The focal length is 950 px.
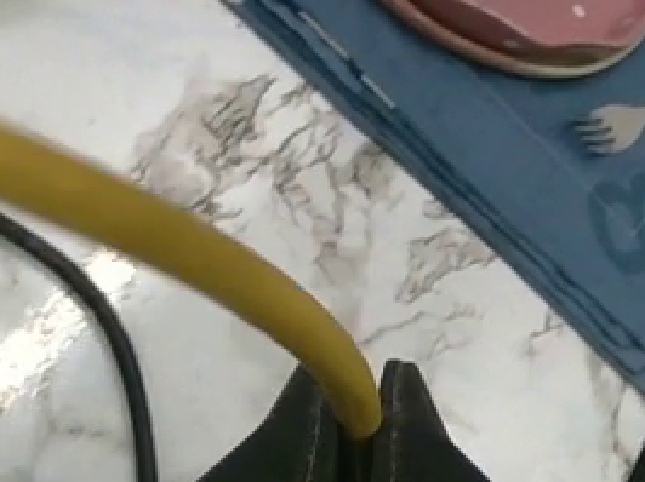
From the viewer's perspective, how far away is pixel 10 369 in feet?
0.934

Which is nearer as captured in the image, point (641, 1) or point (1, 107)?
point (1, 107)

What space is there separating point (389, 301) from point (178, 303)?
79mm

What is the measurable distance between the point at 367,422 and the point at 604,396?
287 mm

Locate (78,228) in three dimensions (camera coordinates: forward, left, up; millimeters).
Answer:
(74, 18, 1)

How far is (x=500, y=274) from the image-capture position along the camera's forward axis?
1.235 ft

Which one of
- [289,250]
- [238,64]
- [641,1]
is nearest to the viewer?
[289,250]

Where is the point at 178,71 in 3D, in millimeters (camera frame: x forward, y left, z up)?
(355, 52, 62)

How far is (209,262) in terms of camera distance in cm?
8.0

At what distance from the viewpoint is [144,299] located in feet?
1.020

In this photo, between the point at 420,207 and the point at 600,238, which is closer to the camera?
the point at 420,207

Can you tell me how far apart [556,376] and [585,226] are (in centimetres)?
7.1

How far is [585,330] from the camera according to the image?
37.8cm

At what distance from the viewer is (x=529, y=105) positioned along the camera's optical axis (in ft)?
1.355

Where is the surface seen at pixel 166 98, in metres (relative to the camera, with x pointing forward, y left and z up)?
(0.348, 0.055, 0.051)

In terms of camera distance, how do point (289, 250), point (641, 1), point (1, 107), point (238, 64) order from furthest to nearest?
1. point (641, 1)
2. point (238, 64)
3. point (289, 250)
4. point (1, 107)

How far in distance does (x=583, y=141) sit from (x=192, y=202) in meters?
0.184

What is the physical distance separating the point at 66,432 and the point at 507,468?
154 mm

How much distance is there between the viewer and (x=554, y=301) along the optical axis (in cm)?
37.8

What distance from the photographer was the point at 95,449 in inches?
11.19

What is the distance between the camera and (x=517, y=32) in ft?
1.273

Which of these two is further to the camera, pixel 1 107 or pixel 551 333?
pixel 551 333

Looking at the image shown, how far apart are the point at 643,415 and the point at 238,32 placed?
0.730 feet
